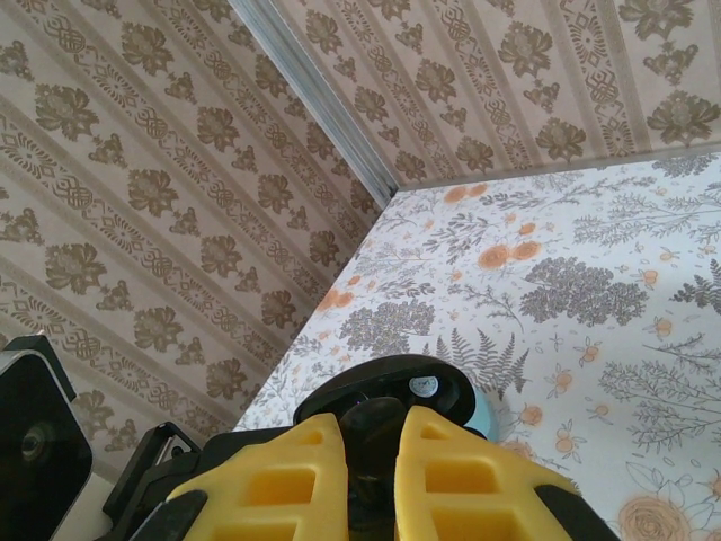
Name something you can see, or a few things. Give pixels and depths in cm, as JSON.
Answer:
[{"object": "earbud", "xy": [377, 434], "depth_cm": 9.2}]

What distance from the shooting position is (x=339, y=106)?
30.92 inches

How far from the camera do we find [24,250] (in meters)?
0.527

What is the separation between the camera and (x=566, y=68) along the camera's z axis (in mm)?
526

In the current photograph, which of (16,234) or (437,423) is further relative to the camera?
(16,234)

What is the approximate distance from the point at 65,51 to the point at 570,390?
0.691m

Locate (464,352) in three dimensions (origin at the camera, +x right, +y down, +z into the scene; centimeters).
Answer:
(11.1, 9.0, 48.4)

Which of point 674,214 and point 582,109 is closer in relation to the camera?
point 674,214

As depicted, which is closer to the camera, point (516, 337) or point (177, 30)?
point (516, 337)

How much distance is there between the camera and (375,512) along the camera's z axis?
9.9 cm

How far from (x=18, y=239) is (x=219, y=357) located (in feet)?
1.008

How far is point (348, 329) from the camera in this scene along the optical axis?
631 millimetres

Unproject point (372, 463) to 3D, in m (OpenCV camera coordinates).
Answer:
(0.002, 0.041, 0.093)

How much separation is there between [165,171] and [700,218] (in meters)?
0.653

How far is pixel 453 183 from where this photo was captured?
759 millimetres

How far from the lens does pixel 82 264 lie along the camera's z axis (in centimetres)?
56.8

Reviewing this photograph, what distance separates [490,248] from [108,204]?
1.673ft

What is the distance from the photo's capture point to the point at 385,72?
68.1 centimetres
